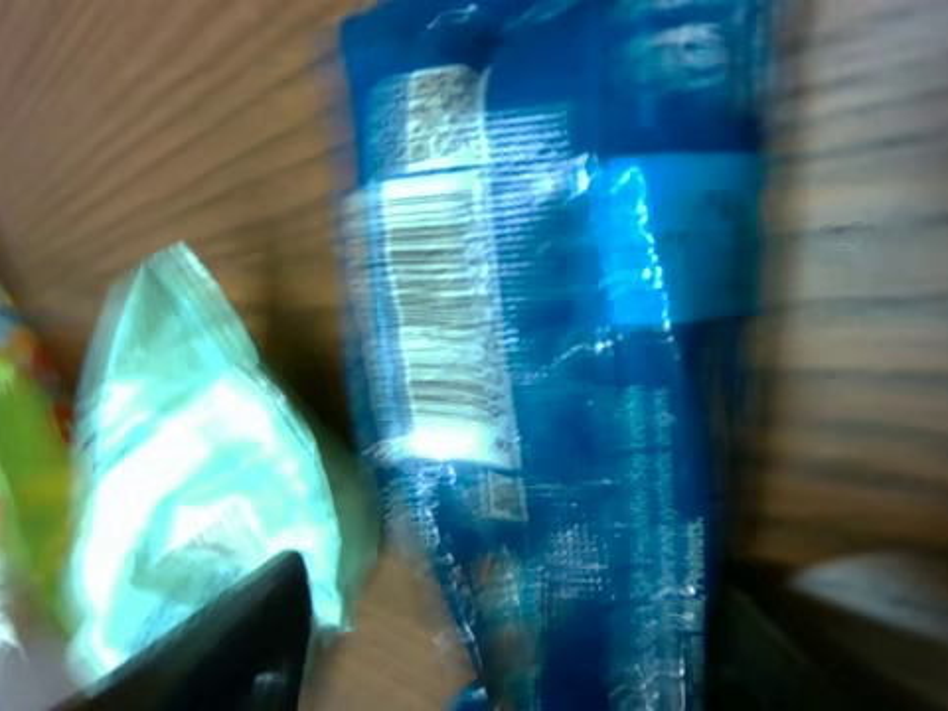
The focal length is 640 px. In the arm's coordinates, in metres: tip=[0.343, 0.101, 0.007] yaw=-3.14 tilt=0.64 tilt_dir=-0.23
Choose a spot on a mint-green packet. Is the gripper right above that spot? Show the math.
Mint-green packet: pixel (202, 480)
Going straight down, the gripper lands at: (496, 587)
Offset right in the picture ≈ -0.061 m
Offset up in the picture ≈ 0.002 m
Picture right, in the arm's axes = (cos(yaw), sin(yaw)) = (cos(-3.14), sin(-3.14)) = (-1.000, -0.002)
Picture up, in the arm's axes = (-sin(yaw), cos(yaw)) = (0.002, -1.000)
Move = offset right * picture right + offset up * picture up = -0.061 * (-1.000, -0.002) + 0.002 * (0.002, -1.000) = (0.061, -0.002) m
New position = tip + move = (0.343, 0.101) + (0.061, -0.002) = (0.404, 0.099) m
Length of the move = sqrt(0.061^2 + (-0.002)^2) = 0.061 m
Lined up (within 0.02 m)? 0.061 >= 0.02, so no
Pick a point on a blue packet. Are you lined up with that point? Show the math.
Blue packet: pixel (550, 239)
Going straight down, the gripper lands at: (496, 587)
Offset right in the picture ≈ 0.010 m
Offset up in the picture ≈ 0.053 m
Picture right, in the arm's axes = (cos(yaw), sin(yaw)) = (cos(-3.14), sin(-3.14)) = (-1.000, -0.002)
Picture up, in the arm's axes = (-sin(yaw), cos(yaw)) = (0.002, -1.000)
Move = offset right * picture right + offset up * picture up = 0.010 * (-1.000, -0.002) + 0.053 * (0.002, -1.000) = (-0.010, -0.053) m
New position = tip + move = (0.343, 0.101) + (-0.010, -0.053) = (0.333, 0.048) m
Length of the move = sqrt((-0.010)^2 + (-0.053)^2) = 0.054 m
Lined up (within 0.02 m)? 0.054 >= 0.02, so no
